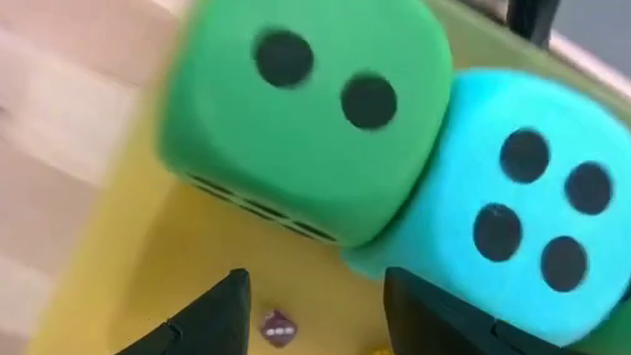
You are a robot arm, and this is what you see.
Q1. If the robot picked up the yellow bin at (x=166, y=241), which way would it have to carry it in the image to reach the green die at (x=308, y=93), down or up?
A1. up

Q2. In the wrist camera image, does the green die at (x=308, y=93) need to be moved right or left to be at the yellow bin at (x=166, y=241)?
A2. left

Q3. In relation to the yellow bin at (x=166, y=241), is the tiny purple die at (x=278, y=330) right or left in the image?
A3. right

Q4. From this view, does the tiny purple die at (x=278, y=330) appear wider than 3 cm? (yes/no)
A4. no

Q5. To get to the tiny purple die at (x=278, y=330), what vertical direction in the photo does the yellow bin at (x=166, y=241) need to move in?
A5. down

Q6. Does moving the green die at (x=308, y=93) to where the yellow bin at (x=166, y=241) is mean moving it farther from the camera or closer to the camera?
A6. farther

